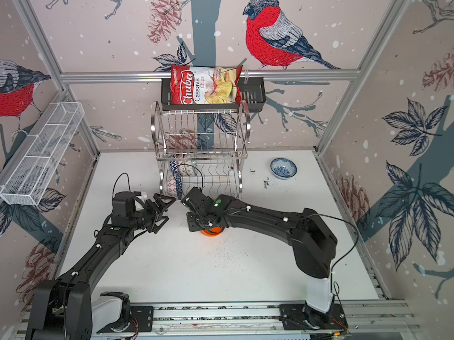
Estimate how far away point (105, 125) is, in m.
1.186
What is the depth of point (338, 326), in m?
0.722
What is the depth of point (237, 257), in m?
0.881
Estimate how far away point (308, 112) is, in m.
1.122
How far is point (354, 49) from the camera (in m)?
0.915
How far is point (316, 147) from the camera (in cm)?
128.1
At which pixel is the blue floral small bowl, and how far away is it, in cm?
(282, 168), 114.6 cm
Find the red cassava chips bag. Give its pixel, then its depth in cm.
(203, 85), 90.3 cm
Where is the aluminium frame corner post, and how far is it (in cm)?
(30, 18), 78.7 cm
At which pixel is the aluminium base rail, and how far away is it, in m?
(220, 328), 0.731 m
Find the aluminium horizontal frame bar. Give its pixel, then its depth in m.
(64, 74), 0.959 m
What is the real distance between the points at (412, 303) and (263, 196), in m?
0.597
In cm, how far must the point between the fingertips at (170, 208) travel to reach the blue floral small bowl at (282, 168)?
60.8
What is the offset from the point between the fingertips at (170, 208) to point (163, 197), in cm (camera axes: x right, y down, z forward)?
-1.9, -4.6, -5.2
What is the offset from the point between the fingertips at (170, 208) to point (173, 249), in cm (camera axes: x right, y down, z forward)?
0.4, 16.7, 5.2
